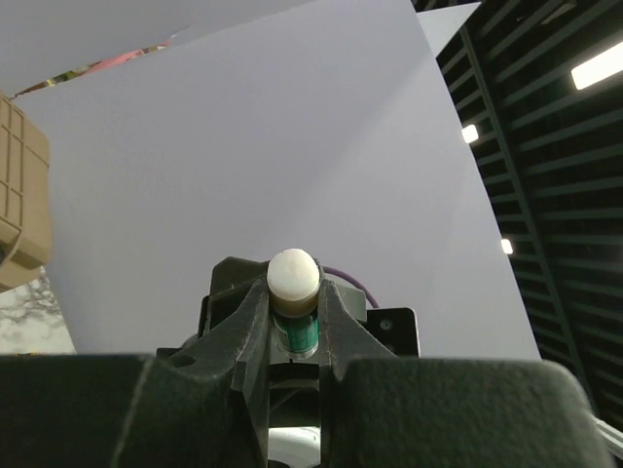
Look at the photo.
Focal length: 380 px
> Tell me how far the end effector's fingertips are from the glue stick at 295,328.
1.6 centimetres
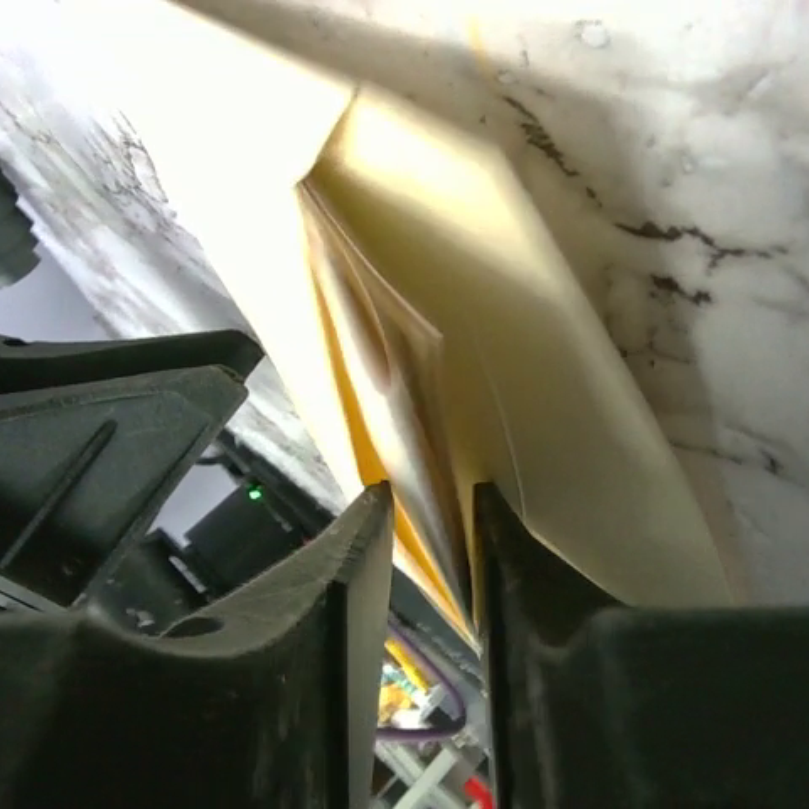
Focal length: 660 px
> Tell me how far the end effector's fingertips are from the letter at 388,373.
4.4 centimetres
